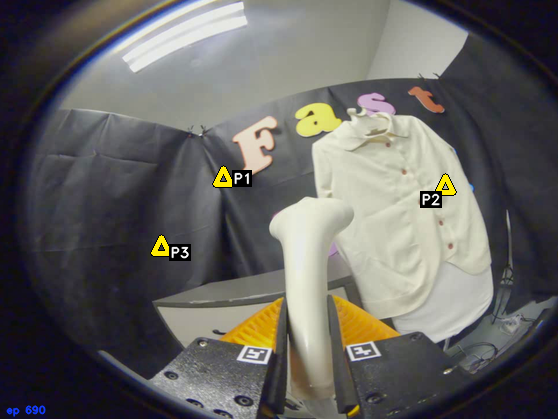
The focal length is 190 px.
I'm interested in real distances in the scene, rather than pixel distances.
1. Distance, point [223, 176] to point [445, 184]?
roughly 94.8 centimetres
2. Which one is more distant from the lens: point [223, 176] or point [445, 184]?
point [223, 176]
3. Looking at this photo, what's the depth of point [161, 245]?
roughly 63.4 centimetres
